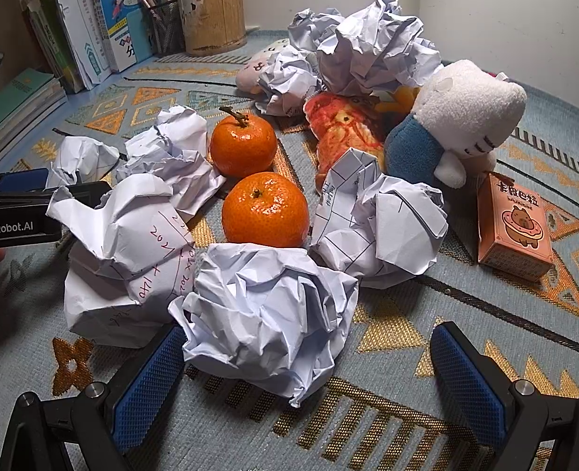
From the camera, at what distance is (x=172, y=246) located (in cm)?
10.3

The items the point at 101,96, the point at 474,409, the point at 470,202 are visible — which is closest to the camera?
the point at 474,409

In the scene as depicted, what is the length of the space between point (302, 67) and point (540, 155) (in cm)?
22.1

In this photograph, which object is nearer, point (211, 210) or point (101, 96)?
point (211, 210)

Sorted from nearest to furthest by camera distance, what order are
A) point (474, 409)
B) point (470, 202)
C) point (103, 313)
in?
point (474, 409), point (103, 313), point (470, 202)

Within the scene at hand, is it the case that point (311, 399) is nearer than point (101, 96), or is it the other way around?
point (311, 399)

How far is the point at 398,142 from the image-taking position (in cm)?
12.6

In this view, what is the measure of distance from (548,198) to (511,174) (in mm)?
36

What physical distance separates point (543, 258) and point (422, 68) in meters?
0.117

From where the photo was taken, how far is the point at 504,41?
0.207 metres

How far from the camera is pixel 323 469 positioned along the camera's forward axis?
0.081 m

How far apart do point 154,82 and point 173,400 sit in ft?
1.140

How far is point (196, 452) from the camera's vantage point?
86mm

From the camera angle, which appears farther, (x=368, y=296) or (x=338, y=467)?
(x=368, y=296)

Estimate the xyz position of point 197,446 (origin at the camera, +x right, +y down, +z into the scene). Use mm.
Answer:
(-37, 82, 87)

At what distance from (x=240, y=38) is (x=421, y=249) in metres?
0.387

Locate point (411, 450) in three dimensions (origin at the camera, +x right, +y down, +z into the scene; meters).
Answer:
(0.045, 0.081, 0.080)

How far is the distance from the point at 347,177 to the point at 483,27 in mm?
300

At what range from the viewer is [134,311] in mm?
95

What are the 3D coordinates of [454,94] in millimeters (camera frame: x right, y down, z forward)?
(70, -61, 100)

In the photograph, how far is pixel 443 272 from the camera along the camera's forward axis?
0.408 ft

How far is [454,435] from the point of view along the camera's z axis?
8.0cm

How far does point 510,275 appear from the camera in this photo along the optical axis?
0.388 ft
